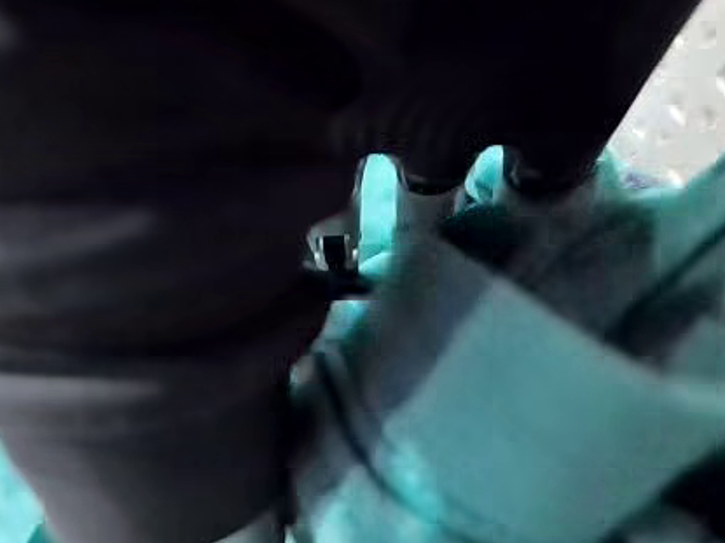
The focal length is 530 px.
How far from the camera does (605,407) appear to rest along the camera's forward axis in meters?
0.059

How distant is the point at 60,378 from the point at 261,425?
2.1cm

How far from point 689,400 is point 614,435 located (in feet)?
0.033

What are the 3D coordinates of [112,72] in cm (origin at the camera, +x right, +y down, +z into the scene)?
(-1.8, -1.4, 4.1)

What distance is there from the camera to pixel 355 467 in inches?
2.37

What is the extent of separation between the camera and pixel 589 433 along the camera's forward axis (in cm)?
5.8

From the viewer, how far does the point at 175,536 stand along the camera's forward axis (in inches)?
2.27

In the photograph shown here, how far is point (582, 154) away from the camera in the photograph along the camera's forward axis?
77 mm

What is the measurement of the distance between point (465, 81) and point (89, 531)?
2.69 inches

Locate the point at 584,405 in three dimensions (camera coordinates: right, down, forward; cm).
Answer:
(2.6, 1.5, 5.9)

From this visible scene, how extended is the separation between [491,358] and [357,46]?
3.6 cm

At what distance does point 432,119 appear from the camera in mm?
69

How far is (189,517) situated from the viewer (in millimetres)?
57

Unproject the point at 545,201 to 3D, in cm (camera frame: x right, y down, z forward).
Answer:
(2.8, -1.0, 8.3)

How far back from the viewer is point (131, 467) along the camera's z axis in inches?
2.12

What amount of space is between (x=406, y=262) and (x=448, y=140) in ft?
0.056

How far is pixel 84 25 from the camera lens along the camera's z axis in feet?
0.128
